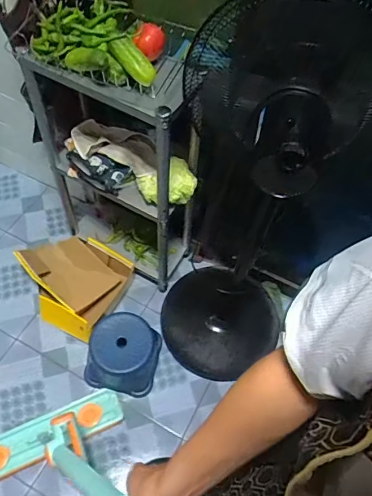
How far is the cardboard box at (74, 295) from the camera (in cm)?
140.8
